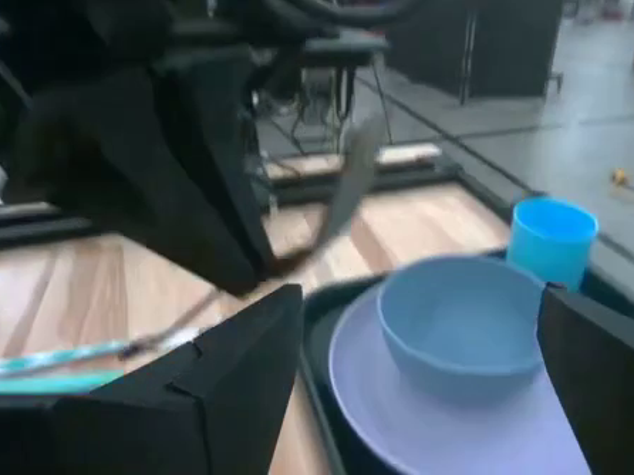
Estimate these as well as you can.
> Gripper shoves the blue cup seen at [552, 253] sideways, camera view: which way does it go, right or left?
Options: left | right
right
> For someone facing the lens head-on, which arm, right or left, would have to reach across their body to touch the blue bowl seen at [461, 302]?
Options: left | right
right
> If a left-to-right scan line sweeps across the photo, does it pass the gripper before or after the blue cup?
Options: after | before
before
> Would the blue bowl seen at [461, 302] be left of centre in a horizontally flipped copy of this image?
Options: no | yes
yes
